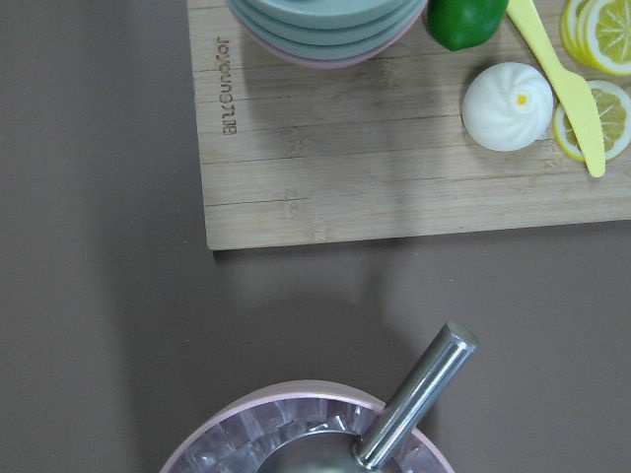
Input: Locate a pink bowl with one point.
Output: (226, 434)
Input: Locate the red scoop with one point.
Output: not found
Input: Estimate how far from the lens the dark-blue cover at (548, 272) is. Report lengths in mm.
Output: no dark-blue cover in this image
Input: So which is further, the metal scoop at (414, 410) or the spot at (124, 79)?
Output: spot at (124, 79)
